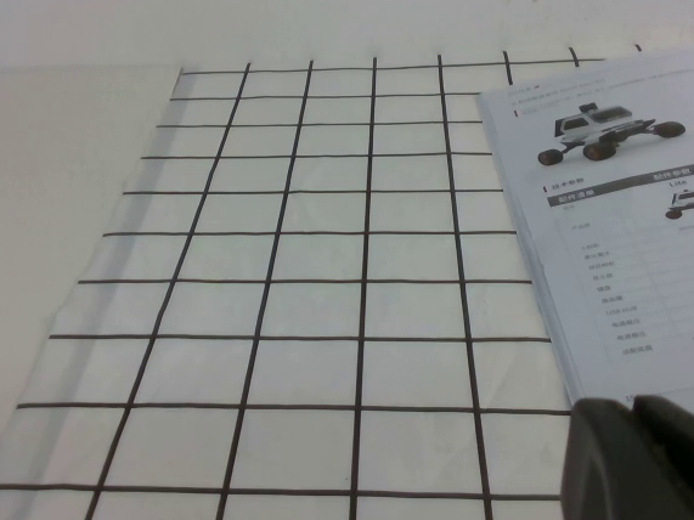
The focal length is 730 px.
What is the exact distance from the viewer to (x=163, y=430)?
0.992 ft

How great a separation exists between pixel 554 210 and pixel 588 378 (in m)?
0.11

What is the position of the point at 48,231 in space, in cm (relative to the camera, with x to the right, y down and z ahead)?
(-16.9, -1.6, 41.4)

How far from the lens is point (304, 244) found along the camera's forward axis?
392 millimetres

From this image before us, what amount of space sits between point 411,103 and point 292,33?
11.9 cm

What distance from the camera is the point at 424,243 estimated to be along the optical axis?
38.7 cm

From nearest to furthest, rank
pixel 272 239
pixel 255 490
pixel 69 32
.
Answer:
pixel 255 490, pixel 272 239, pixel 69 32

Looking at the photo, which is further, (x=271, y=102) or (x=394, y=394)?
(x=271, y=102)

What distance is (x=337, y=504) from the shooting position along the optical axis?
0.27 m

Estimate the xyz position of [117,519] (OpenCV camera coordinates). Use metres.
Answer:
(-0.085, 0.096, 0.272)

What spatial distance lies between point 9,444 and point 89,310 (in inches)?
3.13

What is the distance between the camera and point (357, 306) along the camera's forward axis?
35.3cm

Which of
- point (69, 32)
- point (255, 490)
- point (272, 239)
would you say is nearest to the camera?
point (255, 490)

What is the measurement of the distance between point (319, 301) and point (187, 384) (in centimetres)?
7.5

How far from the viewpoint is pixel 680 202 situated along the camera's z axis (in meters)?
0.37

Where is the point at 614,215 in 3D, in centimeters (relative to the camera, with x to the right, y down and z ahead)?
(13.5, -2.2, 37.5)

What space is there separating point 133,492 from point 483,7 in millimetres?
420

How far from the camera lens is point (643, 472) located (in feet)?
0.29

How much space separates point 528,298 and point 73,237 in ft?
0.81

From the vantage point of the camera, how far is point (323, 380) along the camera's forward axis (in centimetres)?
31.8

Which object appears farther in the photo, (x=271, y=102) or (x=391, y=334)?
(x=271, y=102)

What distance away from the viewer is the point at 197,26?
55.5cm
